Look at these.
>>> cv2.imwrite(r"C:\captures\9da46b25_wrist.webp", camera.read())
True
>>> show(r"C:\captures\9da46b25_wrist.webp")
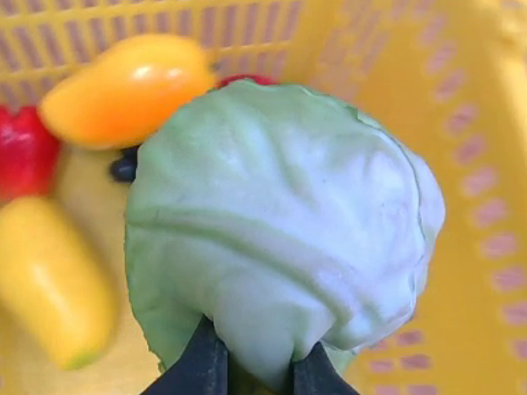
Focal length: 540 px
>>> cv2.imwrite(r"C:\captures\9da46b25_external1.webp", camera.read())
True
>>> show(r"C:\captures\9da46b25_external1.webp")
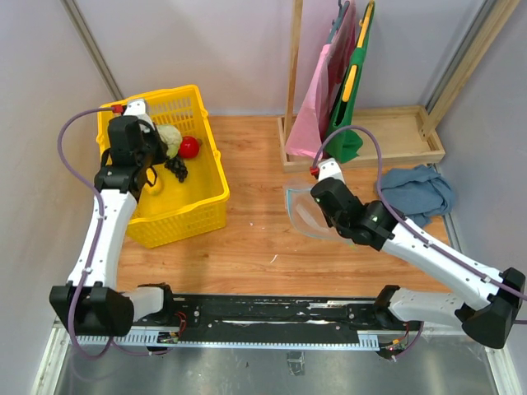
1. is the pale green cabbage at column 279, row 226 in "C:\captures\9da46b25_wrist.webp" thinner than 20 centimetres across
yes
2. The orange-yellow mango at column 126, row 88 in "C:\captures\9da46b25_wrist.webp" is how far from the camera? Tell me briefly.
Depth: 34.5 centimetres.
